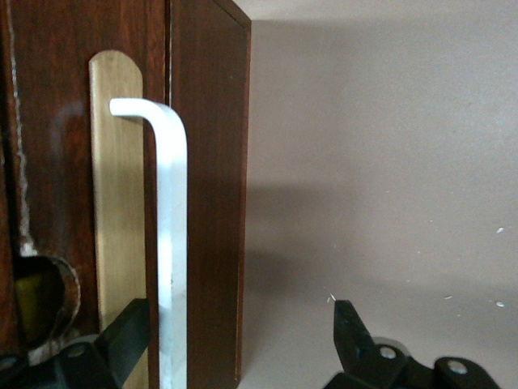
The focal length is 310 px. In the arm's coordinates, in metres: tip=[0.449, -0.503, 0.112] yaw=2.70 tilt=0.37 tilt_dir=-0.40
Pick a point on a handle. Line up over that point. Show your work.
Handle: pixel (166, 123)
Where the gripper would land: (301, 253)
Gap right in the picture ≈ -0.016 m
Gap up in the picture ≈ 0.097 m
Picture right, in the arm's axes = (cos(yaw), sin(yaw)) = (cos(2.70), sin(2.70)) = (-0.904, 0.427)
Picture up, in the arm's axes = (-sin(yaw), cos(yaw)) = (-0.427, -0.904)
Move = gap right × picture right + gap up × picture up = -0.016 × (-0.904, 0.427) + 0.097 × (-0.427, -0.904) = (-0.027, -0.095) m
New position = tip + move = (0.449, -0.503) + (-0.027, -0.095) = (0.422, -0.598) m
Length of the move = √((-0.027)² + (-0.095)²) = 0.099 m
Lined up before the move (within 0.02 m)? 0.099 ≥ 0.02, so no
